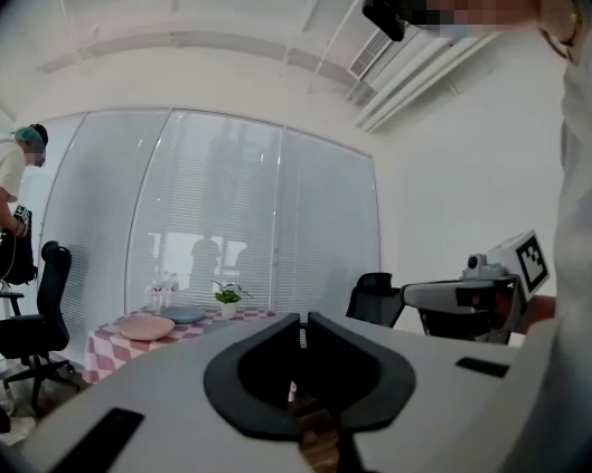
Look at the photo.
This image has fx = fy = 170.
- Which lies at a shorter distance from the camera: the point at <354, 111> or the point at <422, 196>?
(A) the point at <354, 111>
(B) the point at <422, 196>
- (B) the point at <422, 196>
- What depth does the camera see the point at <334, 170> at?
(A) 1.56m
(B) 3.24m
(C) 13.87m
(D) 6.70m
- (A) 1.56m
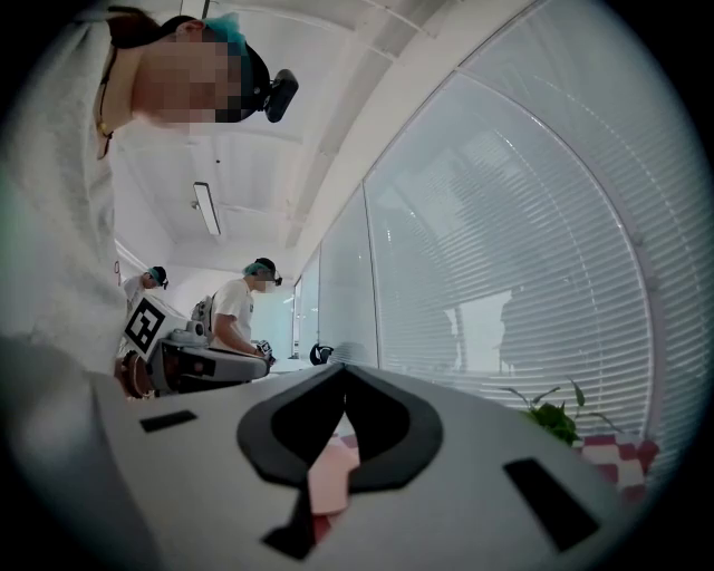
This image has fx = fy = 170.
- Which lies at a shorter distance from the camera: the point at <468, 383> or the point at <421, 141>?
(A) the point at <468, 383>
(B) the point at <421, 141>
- (A) the point at <468, 383>
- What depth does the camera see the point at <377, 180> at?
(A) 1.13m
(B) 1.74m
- (A) 1.13m
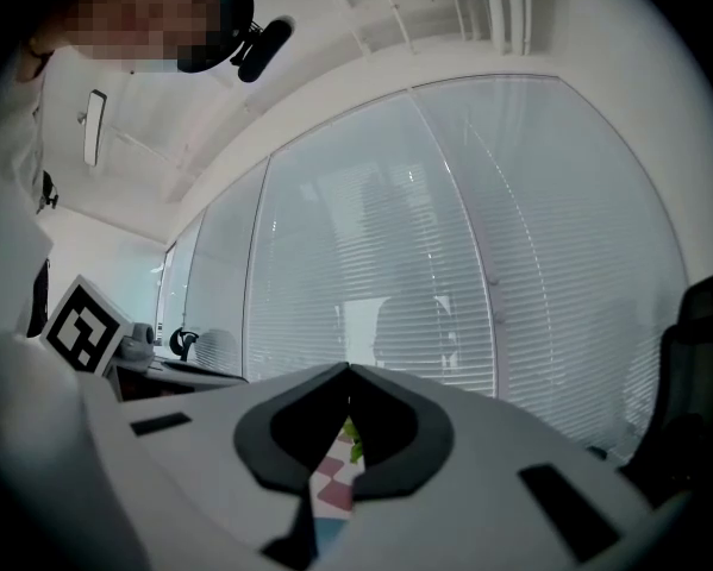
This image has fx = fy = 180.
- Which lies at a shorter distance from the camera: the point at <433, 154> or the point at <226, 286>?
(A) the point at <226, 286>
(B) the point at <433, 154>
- (B) the point at <433, 154>
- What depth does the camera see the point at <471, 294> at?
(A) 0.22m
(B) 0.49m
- (B) 0.49m
